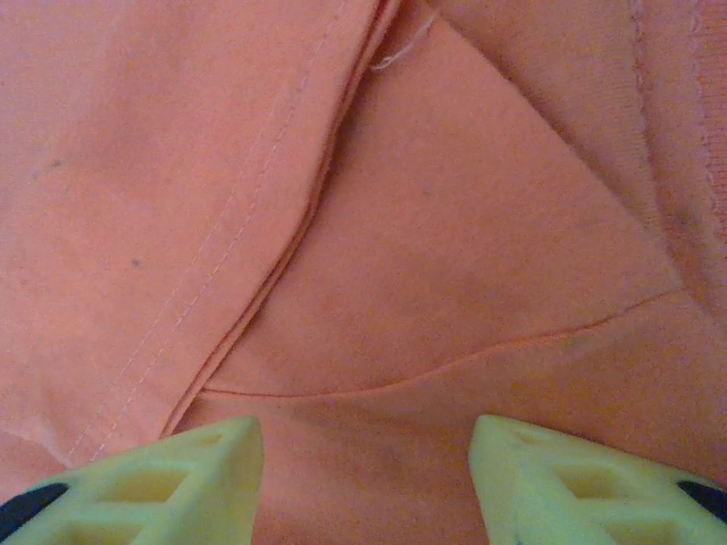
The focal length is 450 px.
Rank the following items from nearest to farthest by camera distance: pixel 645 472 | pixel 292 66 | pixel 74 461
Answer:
pixel 645 472 < pixel 292 66 < pixel 74 461

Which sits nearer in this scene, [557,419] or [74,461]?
[557,419]

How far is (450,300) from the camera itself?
86mm

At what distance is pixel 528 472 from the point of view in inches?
2.65

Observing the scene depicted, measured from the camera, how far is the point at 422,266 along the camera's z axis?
0.086 metres

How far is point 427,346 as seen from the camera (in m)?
0.090

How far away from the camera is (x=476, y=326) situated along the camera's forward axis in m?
0.086

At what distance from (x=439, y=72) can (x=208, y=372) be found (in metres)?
0.086

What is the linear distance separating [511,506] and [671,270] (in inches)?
1.84

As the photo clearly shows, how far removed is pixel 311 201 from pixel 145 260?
51 mm

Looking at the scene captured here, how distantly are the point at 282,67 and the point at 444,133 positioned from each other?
3.6 centimetres

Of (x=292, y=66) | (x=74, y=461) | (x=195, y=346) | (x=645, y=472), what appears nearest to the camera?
(x=645, y=472)

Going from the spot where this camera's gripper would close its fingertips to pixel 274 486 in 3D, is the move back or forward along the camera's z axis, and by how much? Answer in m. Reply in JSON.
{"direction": "forward", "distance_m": 0.019}

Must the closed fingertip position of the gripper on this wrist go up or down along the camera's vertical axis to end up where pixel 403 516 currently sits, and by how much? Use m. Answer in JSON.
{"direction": "down", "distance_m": 0.022}

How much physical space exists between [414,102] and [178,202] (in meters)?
0.060

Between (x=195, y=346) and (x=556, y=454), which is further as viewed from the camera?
(x=195, y=346)

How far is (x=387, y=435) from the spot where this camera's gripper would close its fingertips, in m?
0.010

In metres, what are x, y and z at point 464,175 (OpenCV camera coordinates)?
(0.018, -0.017, 0.082)

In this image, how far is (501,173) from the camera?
8.0 cm

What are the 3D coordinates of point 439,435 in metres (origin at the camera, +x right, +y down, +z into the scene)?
(0.016, 0.037, 0.099)

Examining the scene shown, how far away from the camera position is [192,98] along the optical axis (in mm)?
100

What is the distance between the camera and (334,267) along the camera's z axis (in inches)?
3.67

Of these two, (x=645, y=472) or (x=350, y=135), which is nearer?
(x=645, y=472)

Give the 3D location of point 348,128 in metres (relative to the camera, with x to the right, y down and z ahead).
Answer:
(-0.004, -0.028, 0.090)

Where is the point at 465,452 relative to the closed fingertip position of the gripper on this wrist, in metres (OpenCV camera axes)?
(0.021, 0.005, 0.004)

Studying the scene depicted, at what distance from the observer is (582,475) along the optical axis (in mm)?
72

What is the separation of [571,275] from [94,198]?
0.373 ft
